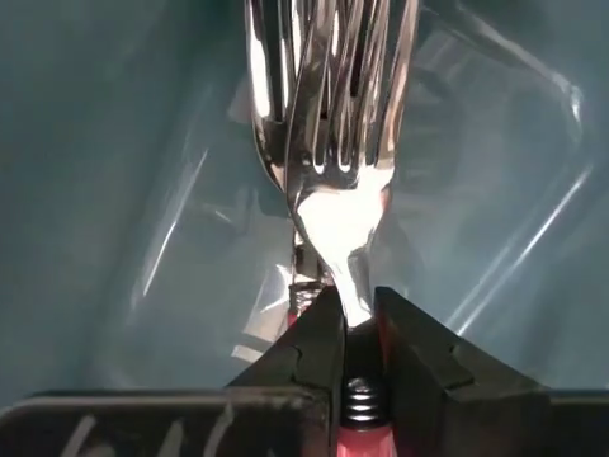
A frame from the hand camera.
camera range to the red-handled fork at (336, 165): 3.7 inches
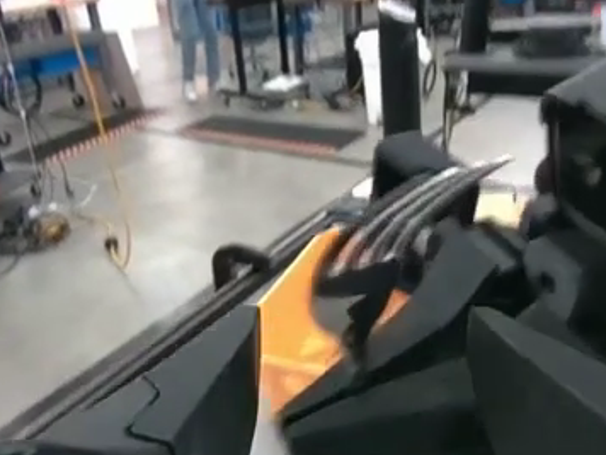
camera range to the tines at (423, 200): 7.8 inches
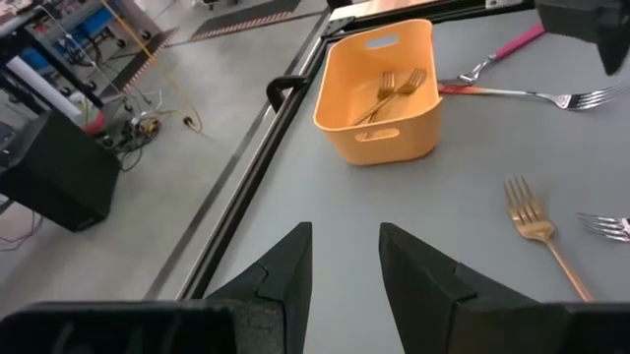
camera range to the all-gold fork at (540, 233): 10.8 inches
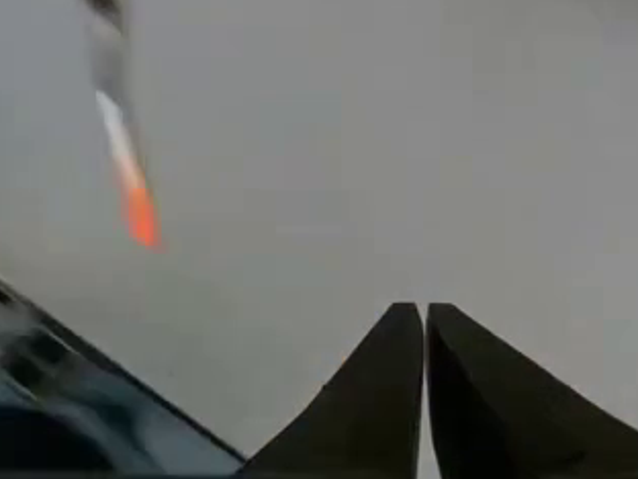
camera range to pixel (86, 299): 18.3 inches
